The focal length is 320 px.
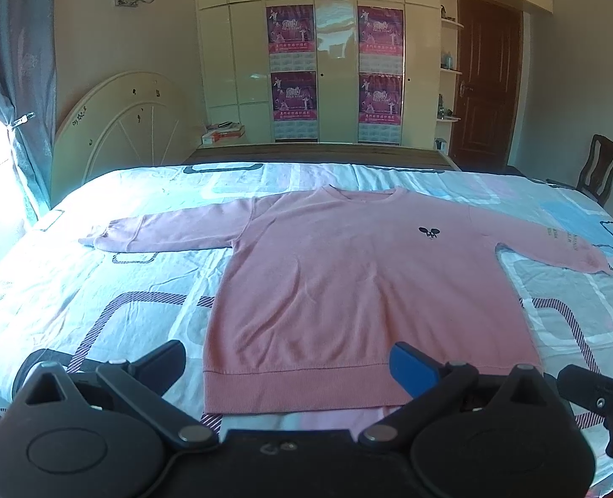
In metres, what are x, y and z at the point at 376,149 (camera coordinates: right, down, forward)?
(0.519, -0.740, 2.208)

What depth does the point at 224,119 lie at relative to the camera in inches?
106.58

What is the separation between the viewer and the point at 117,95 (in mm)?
1266

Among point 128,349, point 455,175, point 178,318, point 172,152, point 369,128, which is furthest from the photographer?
point 369,128

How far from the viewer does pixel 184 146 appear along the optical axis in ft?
7.013

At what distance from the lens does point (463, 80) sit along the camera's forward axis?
273.0cm

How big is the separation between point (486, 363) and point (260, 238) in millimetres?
455

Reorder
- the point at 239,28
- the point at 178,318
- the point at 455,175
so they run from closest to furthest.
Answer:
the point at 178,318
the point at 455,175
the point at 239,28

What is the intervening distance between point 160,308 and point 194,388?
0.536 ft

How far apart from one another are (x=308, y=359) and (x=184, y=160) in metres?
2.145

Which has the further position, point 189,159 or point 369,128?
point 369,128

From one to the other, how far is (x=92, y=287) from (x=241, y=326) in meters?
0.318

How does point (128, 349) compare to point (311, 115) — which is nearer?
point (128, 349)

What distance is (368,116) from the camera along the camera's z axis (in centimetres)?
264.4

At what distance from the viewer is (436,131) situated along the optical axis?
2.922m

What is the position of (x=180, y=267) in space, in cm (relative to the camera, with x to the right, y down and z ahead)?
(-22.9, 3.2, 54.1)

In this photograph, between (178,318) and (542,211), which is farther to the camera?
(542,211)

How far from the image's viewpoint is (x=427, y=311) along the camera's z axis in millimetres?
439

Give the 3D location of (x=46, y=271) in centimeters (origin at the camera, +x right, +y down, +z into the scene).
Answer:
(-57.1, 3.9, 51.5)

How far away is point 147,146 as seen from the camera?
1631mm

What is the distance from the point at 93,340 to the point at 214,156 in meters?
2.003

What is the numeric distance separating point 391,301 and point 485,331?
154 millimetres

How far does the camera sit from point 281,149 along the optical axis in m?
2.201
